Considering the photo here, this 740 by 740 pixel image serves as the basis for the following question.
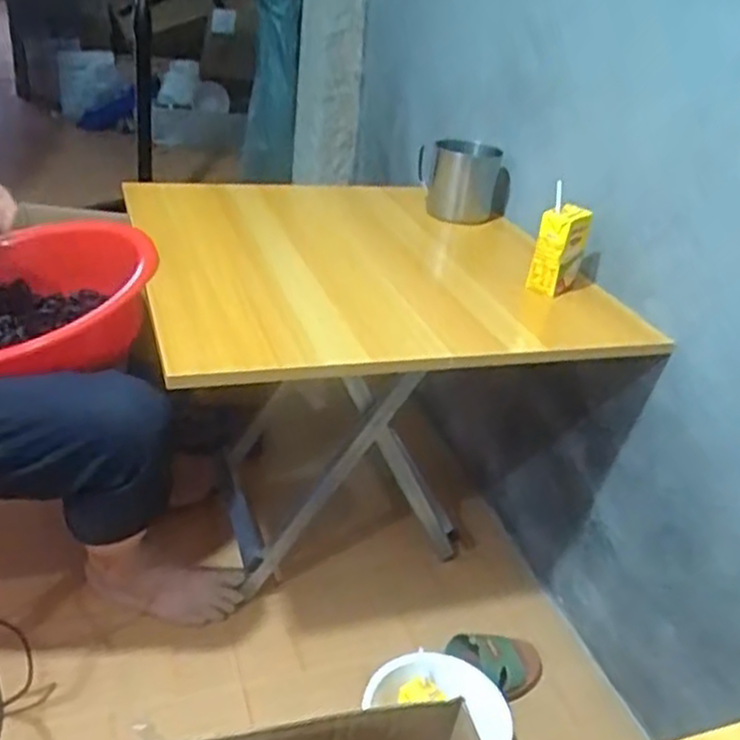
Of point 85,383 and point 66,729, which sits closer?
point 85,383

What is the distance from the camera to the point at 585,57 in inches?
43.30

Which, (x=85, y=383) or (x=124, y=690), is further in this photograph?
(x=124, y=690)

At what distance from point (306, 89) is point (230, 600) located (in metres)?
1.281

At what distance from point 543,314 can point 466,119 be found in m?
0.533

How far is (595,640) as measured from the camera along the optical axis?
1.157m

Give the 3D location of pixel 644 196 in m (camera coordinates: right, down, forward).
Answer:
(0.347, -0.220, 0.985)

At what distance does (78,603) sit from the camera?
110.8cm

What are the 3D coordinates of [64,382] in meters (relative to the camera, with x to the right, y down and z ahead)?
(-0.322, 0.013, 0.817)

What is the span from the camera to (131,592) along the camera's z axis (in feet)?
3.649

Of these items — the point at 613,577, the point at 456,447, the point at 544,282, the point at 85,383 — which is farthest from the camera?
the point at 456,447

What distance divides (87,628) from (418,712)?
61.7 cm

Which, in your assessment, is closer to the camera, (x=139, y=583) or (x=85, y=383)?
(x=85, y=383)

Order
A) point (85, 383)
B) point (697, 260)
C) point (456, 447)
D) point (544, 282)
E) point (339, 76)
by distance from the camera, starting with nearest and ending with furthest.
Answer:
point (85, 383)
point (697, 260)
point (544, 282)
point (456, 447)
point (339, 76)

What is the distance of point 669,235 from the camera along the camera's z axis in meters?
0.945

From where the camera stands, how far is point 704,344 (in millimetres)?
890

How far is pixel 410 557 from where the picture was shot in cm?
129.3

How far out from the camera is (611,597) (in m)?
1.126

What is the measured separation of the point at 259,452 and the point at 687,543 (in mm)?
764

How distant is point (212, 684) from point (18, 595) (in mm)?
339

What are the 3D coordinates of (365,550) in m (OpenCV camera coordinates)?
(-0.007, 0.301, 1.298)

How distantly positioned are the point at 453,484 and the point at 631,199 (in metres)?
0.719

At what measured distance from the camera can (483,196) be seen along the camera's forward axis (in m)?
1.233
